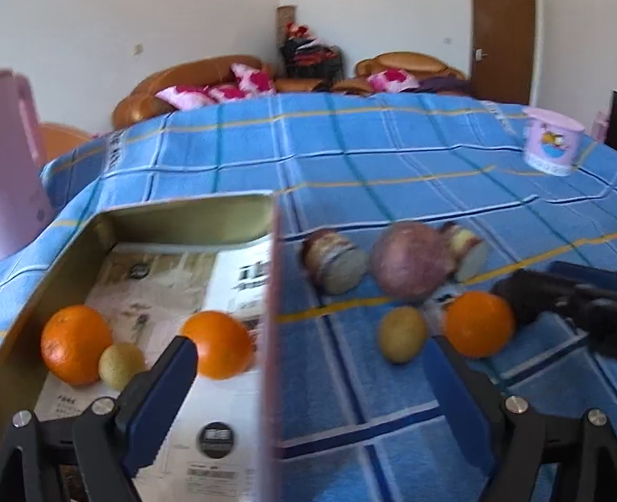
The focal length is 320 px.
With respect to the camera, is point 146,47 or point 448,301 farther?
point 146,47

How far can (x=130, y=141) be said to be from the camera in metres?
0.37

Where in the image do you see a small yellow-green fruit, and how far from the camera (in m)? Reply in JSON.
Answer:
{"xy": [121, 365], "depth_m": 0.130}

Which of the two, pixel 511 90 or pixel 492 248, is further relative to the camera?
pixel 511 90

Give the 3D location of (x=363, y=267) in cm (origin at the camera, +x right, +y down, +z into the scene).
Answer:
(3.3, 1.0, 19.4)

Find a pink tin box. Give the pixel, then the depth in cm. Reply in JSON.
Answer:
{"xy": [269, 314], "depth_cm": 12.8}

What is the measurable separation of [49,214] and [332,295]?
1.224ft

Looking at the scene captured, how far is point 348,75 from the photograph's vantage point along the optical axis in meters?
3.84

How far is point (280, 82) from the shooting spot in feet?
10.75

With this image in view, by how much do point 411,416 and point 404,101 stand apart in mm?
446

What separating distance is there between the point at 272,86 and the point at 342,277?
10.851 feet

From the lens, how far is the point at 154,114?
6.525 feet

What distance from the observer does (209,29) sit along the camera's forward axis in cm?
260.9

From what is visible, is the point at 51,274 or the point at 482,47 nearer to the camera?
the point at 51,274

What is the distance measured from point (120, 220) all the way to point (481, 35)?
445.7cm

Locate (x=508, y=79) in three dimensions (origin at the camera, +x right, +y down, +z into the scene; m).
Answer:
(2.580, -2.217, 3.085)

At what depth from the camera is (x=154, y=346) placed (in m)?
0.17

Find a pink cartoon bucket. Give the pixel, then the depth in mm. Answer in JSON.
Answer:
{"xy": [554, 147], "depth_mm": 338}

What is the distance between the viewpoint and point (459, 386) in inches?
3.10

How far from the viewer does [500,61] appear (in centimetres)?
299.8
